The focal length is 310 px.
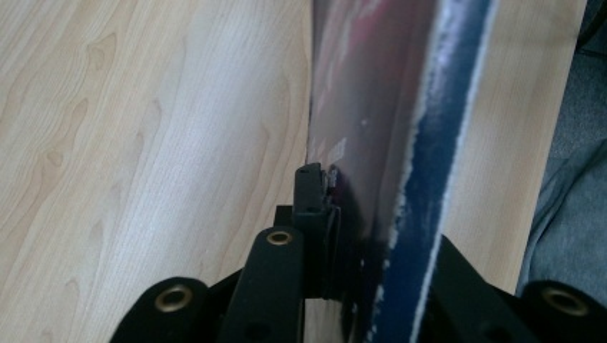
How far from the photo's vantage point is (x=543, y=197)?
13.37 inches

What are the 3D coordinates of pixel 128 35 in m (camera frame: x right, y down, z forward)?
(-0.162, -0.127, 0.286)

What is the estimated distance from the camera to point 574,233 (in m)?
0.312

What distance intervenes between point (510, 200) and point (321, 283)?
276 millimetres

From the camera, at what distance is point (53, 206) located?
26.1 cm

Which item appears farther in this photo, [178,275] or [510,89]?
[510,89]

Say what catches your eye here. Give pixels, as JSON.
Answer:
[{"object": "magazine", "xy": [371, 107]}]

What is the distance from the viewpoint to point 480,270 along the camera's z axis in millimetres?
275

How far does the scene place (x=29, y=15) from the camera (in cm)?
28.3

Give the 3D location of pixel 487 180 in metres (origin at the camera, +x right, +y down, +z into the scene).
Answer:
(0.172, 0.009, 0.286)

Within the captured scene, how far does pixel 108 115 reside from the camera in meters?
0.274

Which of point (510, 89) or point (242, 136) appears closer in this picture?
point (242, 136)

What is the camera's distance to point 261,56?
291 millimetres

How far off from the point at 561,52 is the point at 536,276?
0.759 feet

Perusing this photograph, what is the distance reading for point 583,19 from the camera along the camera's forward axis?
0.319m

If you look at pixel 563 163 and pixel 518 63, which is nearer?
pixel 518 63

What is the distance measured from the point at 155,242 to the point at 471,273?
0.259 m

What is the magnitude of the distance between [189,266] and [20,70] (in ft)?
0.761
